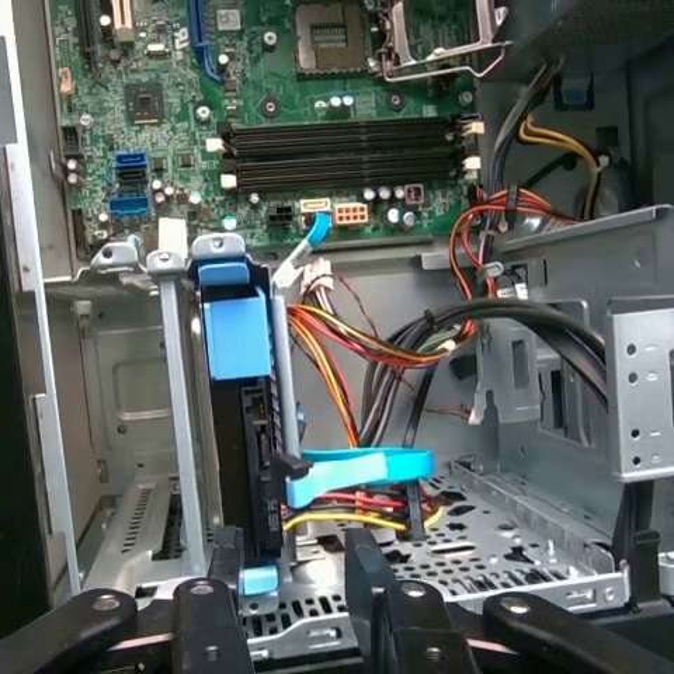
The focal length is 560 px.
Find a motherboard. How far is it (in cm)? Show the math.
Position in the image: (225, 115)
Edge pixels: (61, 129), (473, 109)
Span in pixels = √((473 − 61)² + (129 − 109)²) = 412 px
Real span ≈ 24.7 cm
Depth = focal length × real span / span in pixels = 560 × 24.7 / 412 = 33.6 cm
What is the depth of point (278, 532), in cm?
19.1
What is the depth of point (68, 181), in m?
0.316
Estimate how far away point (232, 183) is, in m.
0.308
